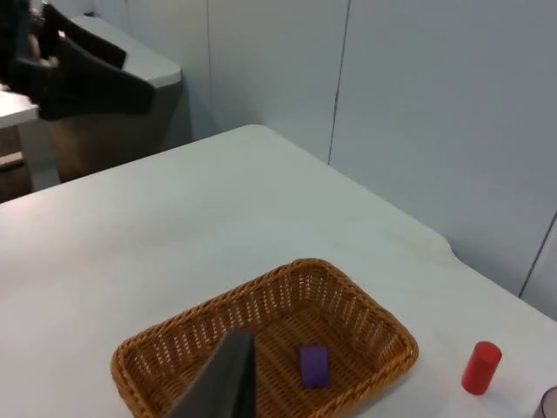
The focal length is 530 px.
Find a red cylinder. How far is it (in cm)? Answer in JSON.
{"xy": [486, 356], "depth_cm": 58.2}
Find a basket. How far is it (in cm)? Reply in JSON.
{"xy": [305, 302], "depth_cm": 70.3}
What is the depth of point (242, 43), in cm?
109.3
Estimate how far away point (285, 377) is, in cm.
60.9
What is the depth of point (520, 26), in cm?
64.4
